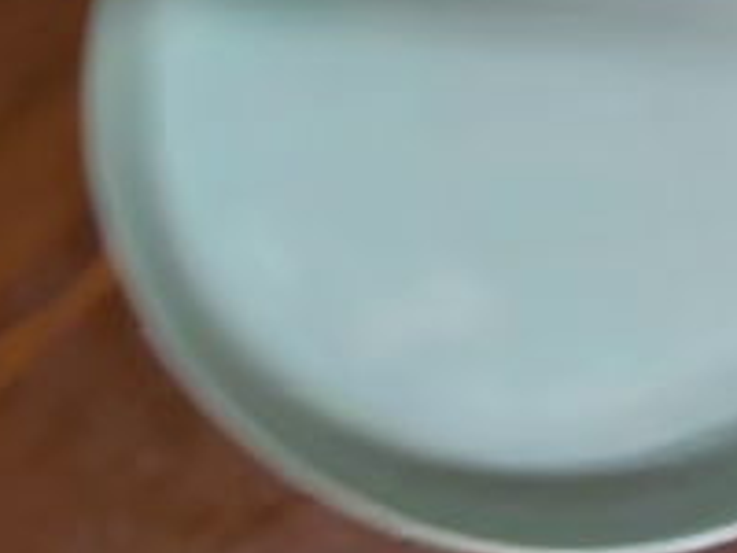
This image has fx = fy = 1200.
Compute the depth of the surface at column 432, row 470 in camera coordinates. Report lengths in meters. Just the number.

0.261

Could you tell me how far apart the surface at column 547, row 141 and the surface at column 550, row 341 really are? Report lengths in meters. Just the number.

0.042

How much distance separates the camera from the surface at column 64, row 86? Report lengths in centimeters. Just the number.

28.2

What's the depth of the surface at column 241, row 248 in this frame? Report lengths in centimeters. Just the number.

26.5

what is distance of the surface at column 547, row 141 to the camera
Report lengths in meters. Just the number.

0.265

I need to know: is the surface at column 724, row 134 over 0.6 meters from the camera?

no

